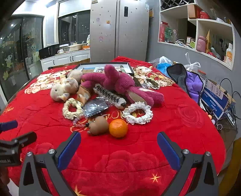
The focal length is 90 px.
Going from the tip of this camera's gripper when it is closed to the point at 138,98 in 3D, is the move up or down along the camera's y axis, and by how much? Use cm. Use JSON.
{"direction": "up", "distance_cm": 5.1}

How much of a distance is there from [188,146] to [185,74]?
0.366m

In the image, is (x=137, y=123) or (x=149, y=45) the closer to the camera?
(x=137, y=123)

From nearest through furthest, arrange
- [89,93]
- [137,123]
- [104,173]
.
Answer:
[104,173], [137,123], [89,93]

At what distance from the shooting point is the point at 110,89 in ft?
0.874

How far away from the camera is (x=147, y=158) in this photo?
0.145 m

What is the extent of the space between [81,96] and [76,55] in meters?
1.783

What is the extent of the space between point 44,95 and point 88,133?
29.5cm

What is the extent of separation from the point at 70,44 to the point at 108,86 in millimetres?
2345

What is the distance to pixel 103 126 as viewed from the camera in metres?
0.181

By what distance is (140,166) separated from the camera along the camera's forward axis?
0.134m

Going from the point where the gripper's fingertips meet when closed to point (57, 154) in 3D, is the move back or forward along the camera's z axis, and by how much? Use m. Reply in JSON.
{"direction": "back", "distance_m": 0.069}

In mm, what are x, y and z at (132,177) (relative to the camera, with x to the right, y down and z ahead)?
(23, 123, 118)

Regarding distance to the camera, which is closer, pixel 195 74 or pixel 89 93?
pixel 89 93

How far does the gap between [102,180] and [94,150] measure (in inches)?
2.38

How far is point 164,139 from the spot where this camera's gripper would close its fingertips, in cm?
6.5

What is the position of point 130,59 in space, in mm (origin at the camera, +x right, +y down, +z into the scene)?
(100, -349, 667)

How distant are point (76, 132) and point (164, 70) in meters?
0.513

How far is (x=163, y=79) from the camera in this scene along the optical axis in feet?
1.369

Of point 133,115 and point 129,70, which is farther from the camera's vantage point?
point 129,70

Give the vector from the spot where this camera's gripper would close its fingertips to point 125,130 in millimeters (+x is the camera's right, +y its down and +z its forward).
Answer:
(13, 16, 47)

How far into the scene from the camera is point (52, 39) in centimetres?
144.7

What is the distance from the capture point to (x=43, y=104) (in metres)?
0.255

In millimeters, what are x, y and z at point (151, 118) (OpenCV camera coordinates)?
(79, 34, 211)

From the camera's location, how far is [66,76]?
0.360 meters

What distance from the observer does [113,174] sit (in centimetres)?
12.2

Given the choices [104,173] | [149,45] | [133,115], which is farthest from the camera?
[149,45]
